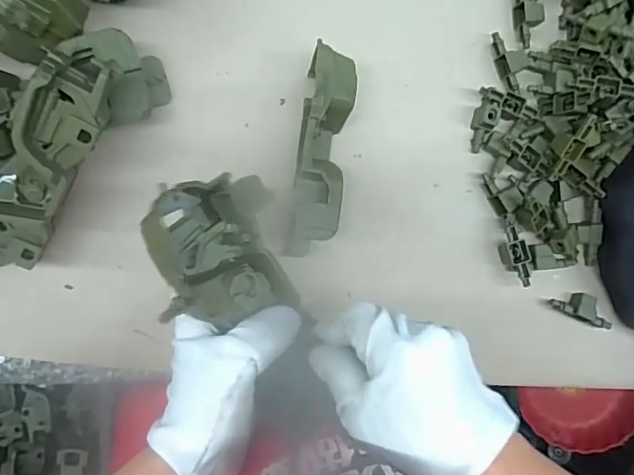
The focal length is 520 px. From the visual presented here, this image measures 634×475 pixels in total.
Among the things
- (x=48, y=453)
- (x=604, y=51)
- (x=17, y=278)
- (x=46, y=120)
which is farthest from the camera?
(x=48, y=453)

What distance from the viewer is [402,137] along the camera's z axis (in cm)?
51.8

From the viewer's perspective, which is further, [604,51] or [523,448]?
[604,51]

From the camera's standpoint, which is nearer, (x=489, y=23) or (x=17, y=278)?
(x=17, y=278)

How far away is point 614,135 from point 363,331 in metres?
0.370

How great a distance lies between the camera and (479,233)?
524 mm

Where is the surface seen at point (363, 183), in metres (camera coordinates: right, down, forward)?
(0.046, -0.053, 0.512)

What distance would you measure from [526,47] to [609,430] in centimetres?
79.6

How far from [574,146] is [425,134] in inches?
5.54

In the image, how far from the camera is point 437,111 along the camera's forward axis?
1.718 ft

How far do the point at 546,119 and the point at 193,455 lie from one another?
17.58 inches

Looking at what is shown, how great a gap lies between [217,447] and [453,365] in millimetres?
135

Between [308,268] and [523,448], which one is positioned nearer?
[523,448]

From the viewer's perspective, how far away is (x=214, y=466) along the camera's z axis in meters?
0.286

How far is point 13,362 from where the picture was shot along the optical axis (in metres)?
0.459

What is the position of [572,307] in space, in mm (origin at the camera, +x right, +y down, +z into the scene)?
(255, 70, 515)

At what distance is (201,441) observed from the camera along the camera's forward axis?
0.278m

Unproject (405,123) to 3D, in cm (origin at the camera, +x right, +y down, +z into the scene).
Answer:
(8.9, -11.4, 51.8)

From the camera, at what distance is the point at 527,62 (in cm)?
52.8

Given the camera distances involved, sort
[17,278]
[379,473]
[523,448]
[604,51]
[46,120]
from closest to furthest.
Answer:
1. [379,473]
2. [523,448]
3. [46,120]
4. [17,278]
5. [604,51]

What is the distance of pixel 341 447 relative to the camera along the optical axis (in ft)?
0.868

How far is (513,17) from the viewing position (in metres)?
0.532

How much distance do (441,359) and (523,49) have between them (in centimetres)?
39.7
